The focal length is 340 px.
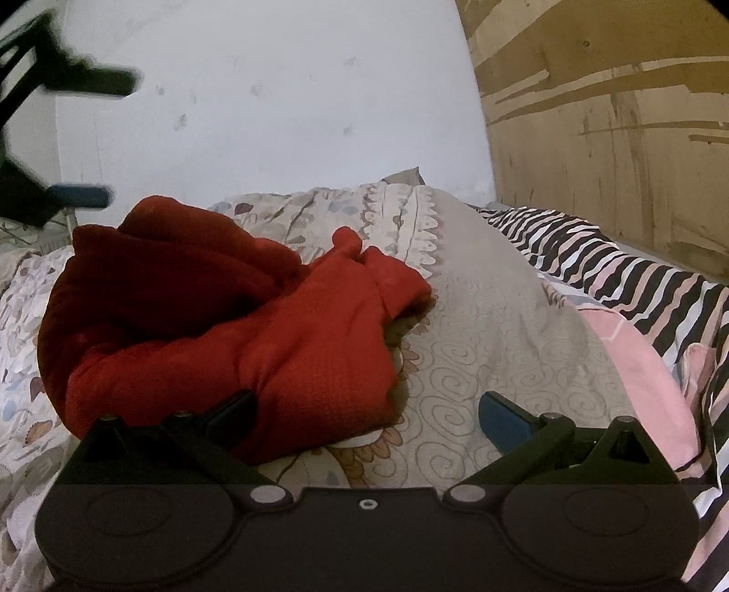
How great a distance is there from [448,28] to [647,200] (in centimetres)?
124.8

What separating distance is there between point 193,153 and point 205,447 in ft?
5.63

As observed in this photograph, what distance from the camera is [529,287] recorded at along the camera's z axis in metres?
0.31

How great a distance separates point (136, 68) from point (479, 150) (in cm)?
184.8

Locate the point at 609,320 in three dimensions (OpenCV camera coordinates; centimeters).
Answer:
(20.0, 0.5, 23.3)

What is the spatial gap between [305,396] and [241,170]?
1.55 m

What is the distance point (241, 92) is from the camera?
124.7cm

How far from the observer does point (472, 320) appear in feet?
0.77

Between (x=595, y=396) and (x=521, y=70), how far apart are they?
1131 millimetres

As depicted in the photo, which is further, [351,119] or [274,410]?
[351,119]

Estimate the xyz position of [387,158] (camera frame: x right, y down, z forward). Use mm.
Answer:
(82, -679, 1379)

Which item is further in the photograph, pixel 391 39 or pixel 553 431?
pixel 391 39

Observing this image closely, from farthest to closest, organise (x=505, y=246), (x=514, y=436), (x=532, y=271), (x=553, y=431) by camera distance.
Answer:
(x=505, y=246) > (x=532, y=271) > (x=514, y=436) > (x=553, y=431)

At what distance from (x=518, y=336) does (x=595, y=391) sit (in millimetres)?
77

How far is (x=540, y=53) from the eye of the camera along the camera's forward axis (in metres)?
0.66

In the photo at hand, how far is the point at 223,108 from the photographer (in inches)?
50.12

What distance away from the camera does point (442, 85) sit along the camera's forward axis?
48.52 inches

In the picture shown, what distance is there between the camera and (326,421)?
0.13 m

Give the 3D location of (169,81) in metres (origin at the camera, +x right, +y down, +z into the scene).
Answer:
(-1.000, -1.170, 1.188)

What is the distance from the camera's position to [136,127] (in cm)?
126.9

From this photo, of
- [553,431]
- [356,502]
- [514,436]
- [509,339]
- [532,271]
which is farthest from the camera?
[532,271]

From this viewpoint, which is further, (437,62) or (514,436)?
(437,62)

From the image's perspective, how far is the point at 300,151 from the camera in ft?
4.49
